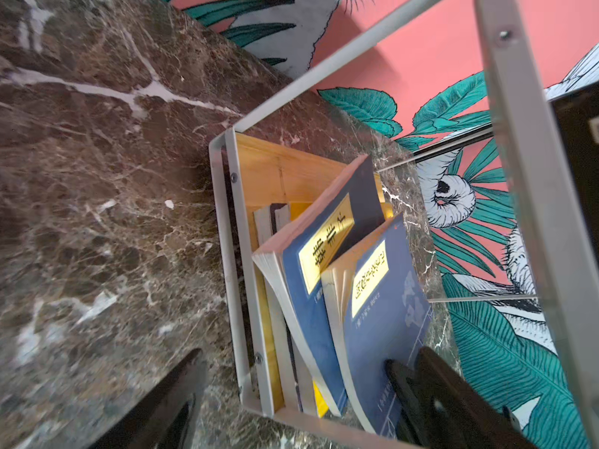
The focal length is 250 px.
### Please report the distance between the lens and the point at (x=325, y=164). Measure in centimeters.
29.5 cm

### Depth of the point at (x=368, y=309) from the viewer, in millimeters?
208 mm

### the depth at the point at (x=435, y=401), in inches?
3.1 in

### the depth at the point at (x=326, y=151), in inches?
14.8 in

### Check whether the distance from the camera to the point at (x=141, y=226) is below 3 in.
no

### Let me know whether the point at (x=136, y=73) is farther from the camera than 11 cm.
yes

